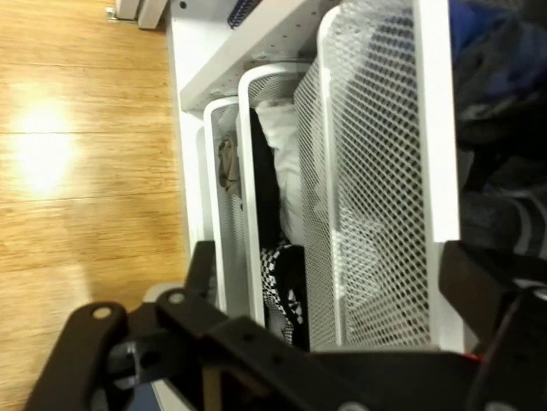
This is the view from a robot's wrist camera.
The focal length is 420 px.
Input: Please verify whether the lens is less than 20 inches from the spot at pixel (43, 213).
a) Yes
b) No
Output: b)
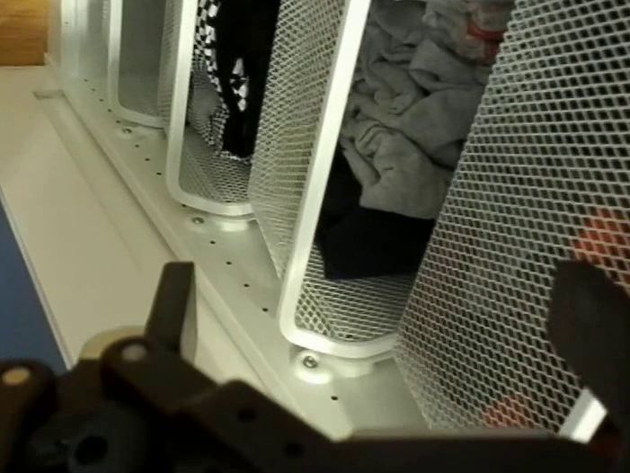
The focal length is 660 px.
Input: Please verify whether the lens is less than 40 inches from the spot at pixel (249, 141).
a) Yes
b) No
Output: a)
